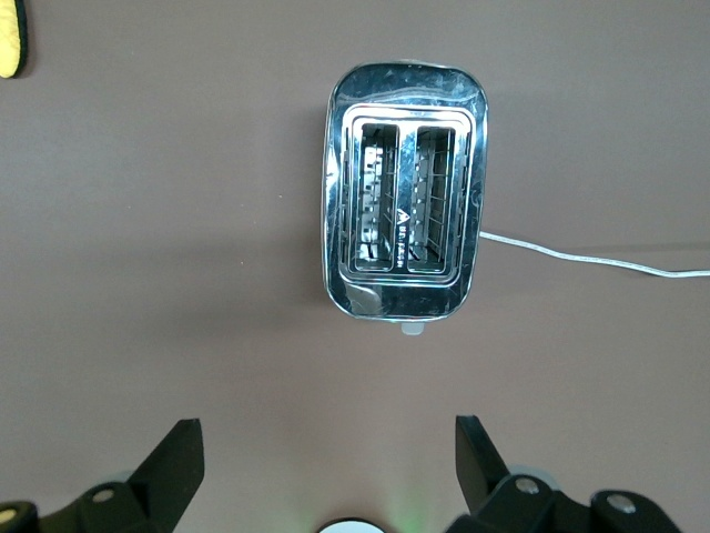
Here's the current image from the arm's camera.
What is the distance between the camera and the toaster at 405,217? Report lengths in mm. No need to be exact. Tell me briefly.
I'd estimate 417 mm.
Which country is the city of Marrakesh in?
Morocco
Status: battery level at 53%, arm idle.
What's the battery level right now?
The battery level is 53%.
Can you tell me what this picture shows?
A shiny two-slot toaster with a pale cord sits on a plain greyish surface, with black gripper fingers at the bottom and a bit of something yellow and black in the top left corner.
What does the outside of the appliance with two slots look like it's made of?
It looks like shiny, polished metal.
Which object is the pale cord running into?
The toaster
